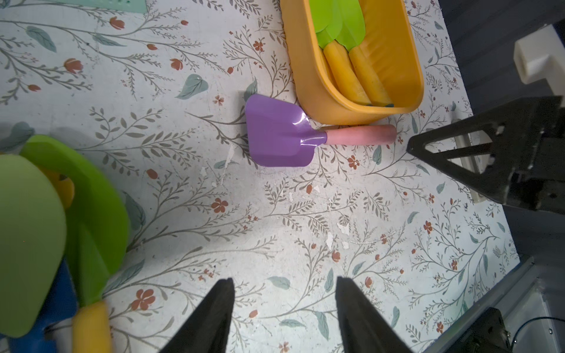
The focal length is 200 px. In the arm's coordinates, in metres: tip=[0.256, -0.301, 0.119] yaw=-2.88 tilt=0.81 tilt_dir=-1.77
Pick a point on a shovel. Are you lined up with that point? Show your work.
Shovel: at (278, 131)
Going straight down, the gripper lands at: (235, 259)
Offset right in the picture ≈ 0.038 m
Offset up in the picture ≈ 0.124 m
Picture right, in the arm's axes = (cos(yaw), sin(yaw)) = (cos(-2.88), sin(-2.88)) = (-0.966, -0.259)
Picture up, in the arm's axes = (-sin(yaw), cos(yaw)) = (0.259, -0.966)
Move = offset right × picture right + offset up × picture up = 0.038 × (-0.966, -0.259) + 0.124 × (0.259, -0.966) = (-0.005, -0.130) m
Target = tip + move = (0.256, -0.301) + (-0.005, -0.130) = (0.251, -0.431) m
Distance to move = √((-0.005)² + (-0.130)²) = 0.130 m
Lined up (within 0.02 m)? 0.130 ≥ 0.02, so no
